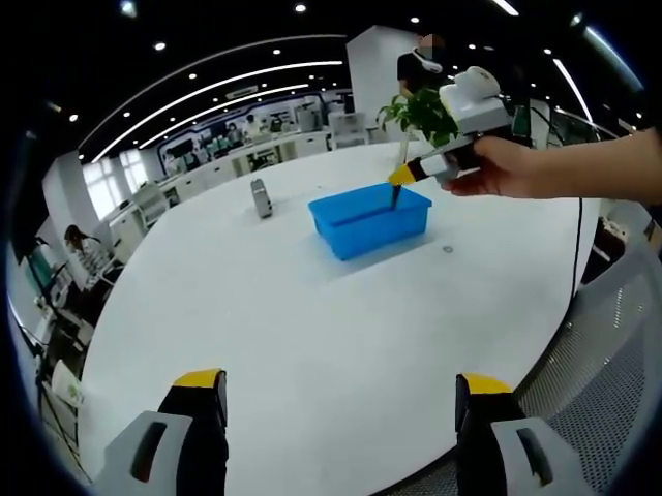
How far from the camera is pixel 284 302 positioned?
0.258 m

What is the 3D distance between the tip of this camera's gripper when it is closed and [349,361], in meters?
0.079

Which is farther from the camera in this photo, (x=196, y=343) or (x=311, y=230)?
(x=311, y=230)

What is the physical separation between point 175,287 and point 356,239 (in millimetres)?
331

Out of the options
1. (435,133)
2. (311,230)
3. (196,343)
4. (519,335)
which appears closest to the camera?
(519,335)

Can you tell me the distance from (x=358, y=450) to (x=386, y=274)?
0.666 ft

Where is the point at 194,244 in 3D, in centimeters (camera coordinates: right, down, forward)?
(-34.9, -5.7, 42.8)

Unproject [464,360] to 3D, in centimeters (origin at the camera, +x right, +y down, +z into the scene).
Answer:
(11.4, 8.6, 16.8)

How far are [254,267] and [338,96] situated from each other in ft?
20.334

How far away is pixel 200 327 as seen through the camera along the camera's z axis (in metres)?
0.237

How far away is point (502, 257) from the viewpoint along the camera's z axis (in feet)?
0.869

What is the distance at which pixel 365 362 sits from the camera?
187 mm

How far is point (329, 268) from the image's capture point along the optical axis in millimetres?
296

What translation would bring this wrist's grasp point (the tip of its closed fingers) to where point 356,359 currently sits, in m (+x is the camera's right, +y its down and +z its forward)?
(0.009, 0.026, 0.075)

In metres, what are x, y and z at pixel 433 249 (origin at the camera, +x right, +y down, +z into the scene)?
(0.133, -0.027, 0.298)

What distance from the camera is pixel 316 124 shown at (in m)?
2.724

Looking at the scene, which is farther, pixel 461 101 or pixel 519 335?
pixel 519 335

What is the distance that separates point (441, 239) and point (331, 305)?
0.659ft

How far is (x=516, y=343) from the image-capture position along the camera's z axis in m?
0.164

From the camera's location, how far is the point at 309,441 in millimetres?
133

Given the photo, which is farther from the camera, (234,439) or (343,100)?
(343,100)

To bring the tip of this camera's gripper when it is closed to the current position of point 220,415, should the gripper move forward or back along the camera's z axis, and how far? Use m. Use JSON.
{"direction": "back", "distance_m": 0.046}

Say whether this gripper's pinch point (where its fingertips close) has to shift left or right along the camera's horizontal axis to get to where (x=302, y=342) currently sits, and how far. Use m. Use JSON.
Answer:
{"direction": "left", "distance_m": 0.044}

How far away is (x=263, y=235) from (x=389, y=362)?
32.5cm

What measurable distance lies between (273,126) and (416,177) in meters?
5.723

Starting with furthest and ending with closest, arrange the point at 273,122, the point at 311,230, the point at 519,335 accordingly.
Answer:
the point at 273,122
the point at 311,230
the point at 519,335

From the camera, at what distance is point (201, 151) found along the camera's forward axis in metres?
3.917
